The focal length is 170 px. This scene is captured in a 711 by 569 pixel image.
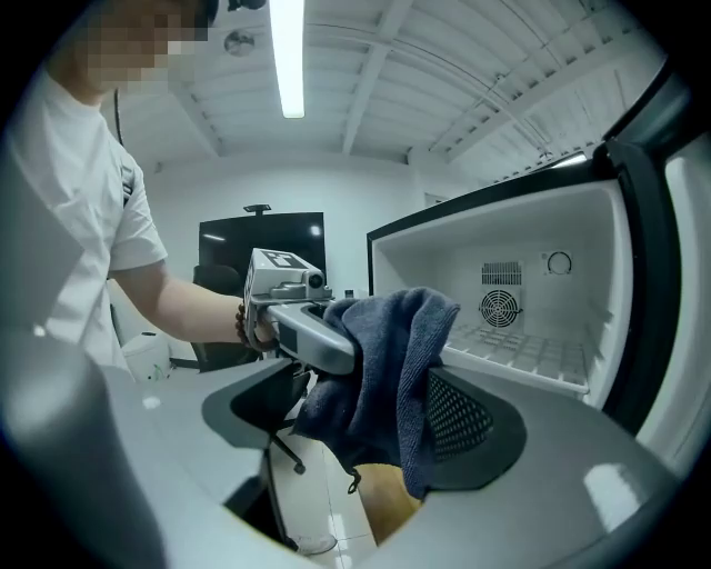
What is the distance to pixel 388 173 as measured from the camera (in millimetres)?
2065

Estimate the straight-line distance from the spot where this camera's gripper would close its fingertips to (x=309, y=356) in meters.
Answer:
0.029

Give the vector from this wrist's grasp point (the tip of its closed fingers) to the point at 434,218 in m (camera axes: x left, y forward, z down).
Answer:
(-0.109, 0.107, -0.140)

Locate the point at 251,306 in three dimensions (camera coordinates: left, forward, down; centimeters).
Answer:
(11.1, 15.2, 2.6)

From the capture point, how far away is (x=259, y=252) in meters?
0.184

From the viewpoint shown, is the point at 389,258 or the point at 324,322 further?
the point at 389,258

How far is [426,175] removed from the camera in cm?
202.2

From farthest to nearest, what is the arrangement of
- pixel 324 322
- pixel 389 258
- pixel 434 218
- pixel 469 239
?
pixel 389 258
pixel 469 239
pixel 434 218
pixel 324 322

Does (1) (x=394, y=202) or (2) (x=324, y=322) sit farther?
(1) (x=394, y=202)

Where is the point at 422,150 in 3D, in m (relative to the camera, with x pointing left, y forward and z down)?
(-0.905, 2.023, -1.920)

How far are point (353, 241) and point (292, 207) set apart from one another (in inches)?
32.42

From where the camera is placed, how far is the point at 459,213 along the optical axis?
18.1 centimetres

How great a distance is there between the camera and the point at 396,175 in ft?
6.858

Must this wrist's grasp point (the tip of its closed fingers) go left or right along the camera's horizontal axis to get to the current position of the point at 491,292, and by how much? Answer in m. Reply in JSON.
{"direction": "right", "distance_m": 0.295}

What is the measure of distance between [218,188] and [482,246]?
2588mm

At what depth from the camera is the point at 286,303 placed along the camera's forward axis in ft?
0.532

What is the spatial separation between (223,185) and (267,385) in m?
2.536

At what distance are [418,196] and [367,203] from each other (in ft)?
2.273

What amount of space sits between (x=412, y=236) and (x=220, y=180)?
8.278 ft

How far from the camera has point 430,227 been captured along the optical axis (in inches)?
8.85

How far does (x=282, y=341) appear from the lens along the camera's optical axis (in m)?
0.131

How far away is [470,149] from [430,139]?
56.7 cm

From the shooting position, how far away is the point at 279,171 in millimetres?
1730

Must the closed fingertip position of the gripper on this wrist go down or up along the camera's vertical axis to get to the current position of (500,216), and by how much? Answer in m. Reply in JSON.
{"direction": "up", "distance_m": 0.128}

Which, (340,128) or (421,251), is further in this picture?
(340,128)

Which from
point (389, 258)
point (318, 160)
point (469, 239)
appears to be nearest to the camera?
point (469, 239)

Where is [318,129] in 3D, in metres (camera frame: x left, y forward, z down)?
(0.517, 1.588, -1.832)
